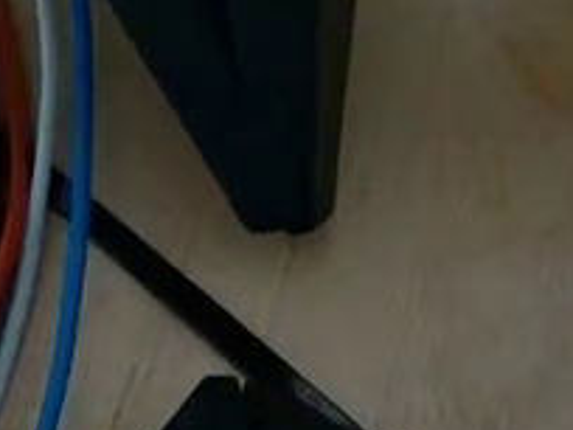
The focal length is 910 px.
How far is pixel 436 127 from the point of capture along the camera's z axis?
0.415 ft

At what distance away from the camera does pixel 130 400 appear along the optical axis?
11.3 centimetres

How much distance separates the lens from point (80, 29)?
0.13m

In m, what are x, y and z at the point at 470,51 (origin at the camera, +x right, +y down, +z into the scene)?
(0.024, -0.022, 0.130)

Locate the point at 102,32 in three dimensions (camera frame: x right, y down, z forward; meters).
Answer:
(-0.027, -0.027, 0.132)

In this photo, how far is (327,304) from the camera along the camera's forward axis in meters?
0.12

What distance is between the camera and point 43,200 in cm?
11.8

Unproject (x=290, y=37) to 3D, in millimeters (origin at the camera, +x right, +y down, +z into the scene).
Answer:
(0, -18, 93)

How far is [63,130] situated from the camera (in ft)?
0.41

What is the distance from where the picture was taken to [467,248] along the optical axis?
0.394 feet

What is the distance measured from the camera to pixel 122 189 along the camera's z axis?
4.83 inches

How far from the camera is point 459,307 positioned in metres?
0.12

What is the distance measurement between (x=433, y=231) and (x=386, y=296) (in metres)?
0.01
